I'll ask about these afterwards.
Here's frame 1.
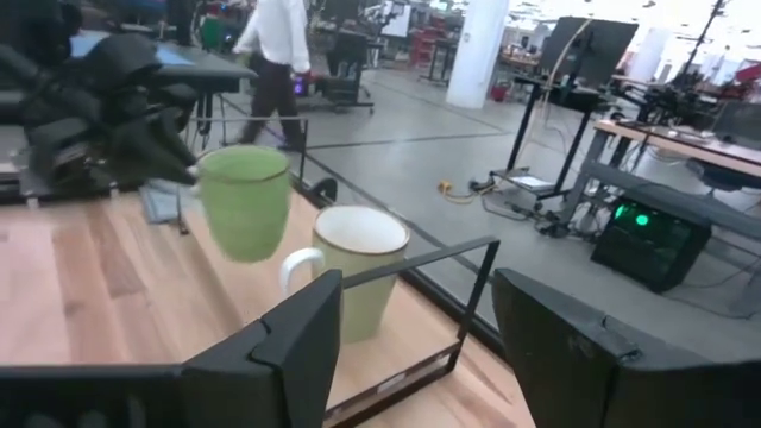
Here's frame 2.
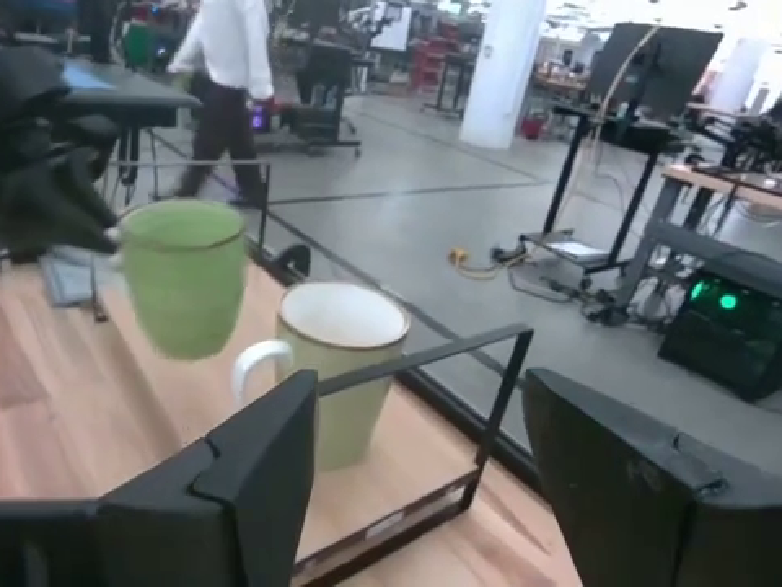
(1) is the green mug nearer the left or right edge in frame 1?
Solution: Left
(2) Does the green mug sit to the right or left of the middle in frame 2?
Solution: Left
